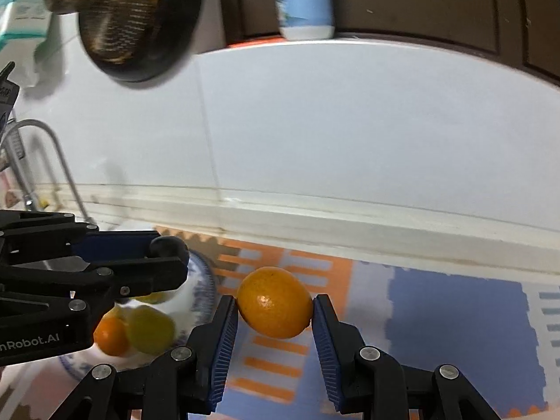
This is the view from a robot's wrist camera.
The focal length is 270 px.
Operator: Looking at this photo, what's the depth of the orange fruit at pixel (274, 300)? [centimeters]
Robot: Roughly 11.1 cm.
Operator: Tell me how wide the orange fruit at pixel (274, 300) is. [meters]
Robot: That'd be about 0.035 m.
